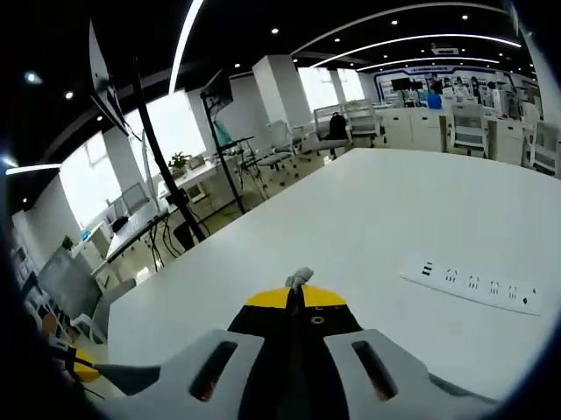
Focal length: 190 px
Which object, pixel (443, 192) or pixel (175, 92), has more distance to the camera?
pixel (175, 92)
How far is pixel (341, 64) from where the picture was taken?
about 503cm
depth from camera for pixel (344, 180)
about 56cm
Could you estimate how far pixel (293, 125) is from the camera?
about 401cm
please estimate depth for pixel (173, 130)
about 343cm
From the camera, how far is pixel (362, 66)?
about 509cm
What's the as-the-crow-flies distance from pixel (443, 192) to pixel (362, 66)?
about 735cm
